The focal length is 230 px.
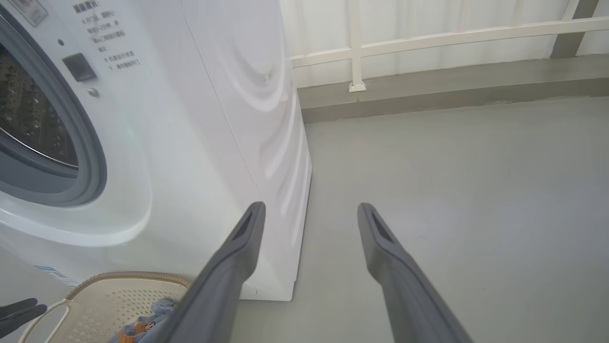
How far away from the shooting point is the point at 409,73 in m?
1.093

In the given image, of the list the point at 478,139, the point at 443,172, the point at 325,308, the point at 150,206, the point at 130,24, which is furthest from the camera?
the point at 478,139

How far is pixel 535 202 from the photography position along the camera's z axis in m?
0.531

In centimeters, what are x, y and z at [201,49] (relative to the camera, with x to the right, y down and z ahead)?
(-9.7, -13.4, 21.7)

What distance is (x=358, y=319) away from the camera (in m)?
0.425

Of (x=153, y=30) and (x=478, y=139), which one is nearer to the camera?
(x=153, y=30)

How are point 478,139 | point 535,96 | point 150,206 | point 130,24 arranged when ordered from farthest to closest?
point 535,96, point 478,139, point 150,206, point 130,24

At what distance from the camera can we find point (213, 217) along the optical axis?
0.954 ft

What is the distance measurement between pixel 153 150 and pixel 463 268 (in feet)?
1.814

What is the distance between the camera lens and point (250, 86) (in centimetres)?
32.2

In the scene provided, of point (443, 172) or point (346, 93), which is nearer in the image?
point (443, 172)

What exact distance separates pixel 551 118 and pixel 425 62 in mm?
529

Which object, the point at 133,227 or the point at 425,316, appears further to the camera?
the point at 133,227

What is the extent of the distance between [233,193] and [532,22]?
128.9cm

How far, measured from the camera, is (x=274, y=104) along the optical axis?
1.406 ft

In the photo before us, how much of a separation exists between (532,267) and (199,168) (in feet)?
1.962

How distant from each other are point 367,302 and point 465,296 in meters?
0.177

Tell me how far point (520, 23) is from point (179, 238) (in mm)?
1334

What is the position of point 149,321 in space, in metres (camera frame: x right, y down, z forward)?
(-0.312, 0.262, 0.457)

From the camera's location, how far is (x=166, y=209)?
292 millimetres

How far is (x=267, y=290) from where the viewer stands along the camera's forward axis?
430 mm

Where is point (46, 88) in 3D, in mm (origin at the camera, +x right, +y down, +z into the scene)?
(-251, -100, 212)

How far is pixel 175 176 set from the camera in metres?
0.250
